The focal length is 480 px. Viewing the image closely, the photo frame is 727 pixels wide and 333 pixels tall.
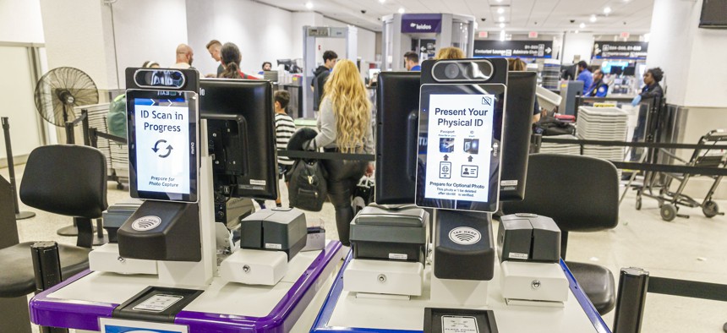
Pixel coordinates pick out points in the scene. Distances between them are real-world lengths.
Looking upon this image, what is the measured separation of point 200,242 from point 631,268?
1.18 meters

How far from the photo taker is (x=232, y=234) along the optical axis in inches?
66.1

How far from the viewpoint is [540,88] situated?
15.8 feet

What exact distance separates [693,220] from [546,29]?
618 inches

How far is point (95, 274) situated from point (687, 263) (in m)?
4.17

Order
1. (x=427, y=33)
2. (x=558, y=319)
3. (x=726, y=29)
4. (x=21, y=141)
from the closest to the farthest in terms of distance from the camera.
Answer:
(x=558, y=319) → (x=726, y=29) → (x=21, y=141) → (x=427, y=33)

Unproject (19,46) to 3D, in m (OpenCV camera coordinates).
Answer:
(-5.07, -1.78, 7.09)

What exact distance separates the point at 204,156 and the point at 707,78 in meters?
6.33

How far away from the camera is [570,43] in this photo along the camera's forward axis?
64.0 feet

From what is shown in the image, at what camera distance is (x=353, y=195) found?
3525 mm

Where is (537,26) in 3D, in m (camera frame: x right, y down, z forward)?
(6.54, -5.27, 18.09)

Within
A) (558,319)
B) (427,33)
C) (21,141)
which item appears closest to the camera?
(558,319)

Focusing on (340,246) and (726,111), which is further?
(726,111)

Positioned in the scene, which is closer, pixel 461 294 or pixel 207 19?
pixel 461 294

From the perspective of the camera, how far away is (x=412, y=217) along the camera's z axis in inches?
53.1

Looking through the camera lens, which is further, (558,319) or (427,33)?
(427,33)

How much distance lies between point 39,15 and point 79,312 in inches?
330

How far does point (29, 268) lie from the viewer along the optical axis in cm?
209

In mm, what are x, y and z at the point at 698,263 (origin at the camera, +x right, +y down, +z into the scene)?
(2680, 774, 3844)

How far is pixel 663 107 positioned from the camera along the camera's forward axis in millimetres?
6312

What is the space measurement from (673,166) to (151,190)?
8.92ft

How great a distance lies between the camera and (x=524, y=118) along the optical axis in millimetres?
1303

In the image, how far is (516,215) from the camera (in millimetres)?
1426
